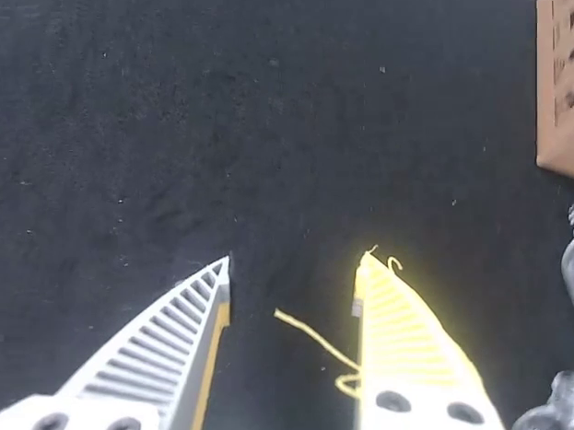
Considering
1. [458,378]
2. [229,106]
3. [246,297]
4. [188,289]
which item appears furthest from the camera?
[229,106]

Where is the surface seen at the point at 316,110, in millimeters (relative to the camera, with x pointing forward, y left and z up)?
(248, -18, 62)

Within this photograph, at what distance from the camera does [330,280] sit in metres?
0.199

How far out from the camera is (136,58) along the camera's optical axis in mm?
248

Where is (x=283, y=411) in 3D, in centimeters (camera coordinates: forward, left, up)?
(17.2, 0.2, -8.0)

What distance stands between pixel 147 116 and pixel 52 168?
56mm

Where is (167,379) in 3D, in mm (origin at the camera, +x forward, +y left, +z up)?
(86, 25, -34)

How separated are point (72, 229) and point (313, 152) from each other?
128 mm

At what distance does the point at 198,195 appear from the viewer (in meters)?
0.211

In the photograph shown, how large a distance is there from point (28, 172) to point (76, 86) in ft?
0.196

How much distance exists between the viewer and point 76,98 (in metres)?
0.228

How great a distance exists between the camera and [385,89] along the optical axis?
26.5 cm

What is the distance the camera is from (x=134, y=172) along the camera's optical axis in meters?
0.212

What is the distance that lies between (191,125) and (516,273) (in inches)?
7.37

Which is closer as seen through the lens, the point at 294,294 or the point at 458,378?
the point at 458,378

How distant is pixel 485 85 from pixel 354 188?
0.132 m

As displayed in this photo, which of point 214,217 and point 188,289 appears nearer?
point 188,289

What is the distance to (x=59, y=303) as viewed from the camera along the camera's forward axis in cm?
17.8

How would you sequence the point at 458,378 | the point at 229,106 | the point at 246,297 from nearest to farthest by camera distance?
the point at 458,378 < the point at 246,297 < the point at 229,106

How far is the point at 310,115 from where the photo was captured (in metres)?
0.246

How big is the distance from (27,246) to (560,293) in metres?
0.257

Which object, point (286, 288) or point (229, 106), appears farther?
point (229, 106)

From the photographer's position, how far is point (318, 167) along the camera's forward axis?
22.9 cm
